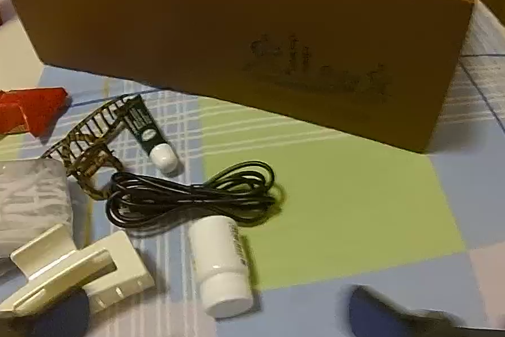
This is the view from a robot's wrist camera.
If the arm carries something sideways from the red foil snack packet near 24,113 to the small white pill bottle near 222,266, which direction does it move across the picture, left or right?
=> right
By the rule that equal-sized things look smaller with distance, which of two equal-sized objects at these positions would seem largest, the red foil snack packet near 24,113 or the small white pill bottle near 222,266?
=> the small white pill bottle
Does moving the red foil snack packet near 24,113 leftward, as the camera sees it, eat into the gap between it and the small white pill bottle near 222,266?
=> no
